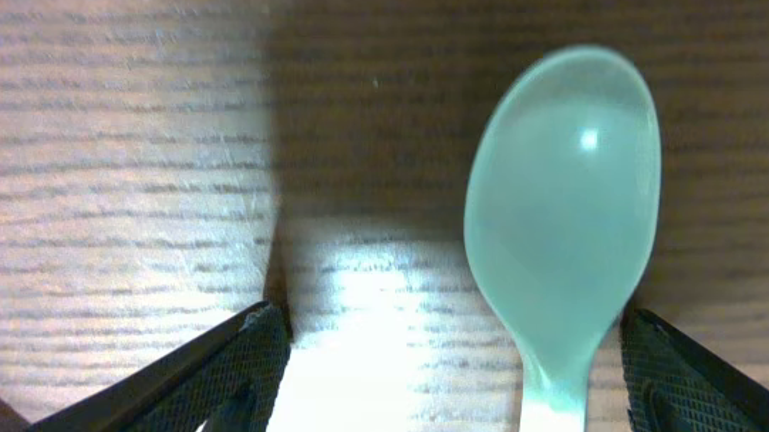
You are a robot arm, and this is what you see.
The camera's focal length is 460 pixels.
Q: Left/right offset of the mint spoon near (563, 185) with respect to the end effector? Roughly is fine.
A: Right by 2 centimetres.
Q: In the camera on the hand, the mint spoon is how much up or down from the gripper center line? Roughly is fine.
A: Up by 4 centimetres.
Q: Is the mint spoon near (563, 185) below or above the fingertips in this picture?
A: Above.
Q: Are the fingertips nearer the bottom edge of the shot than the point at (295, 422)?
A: No.
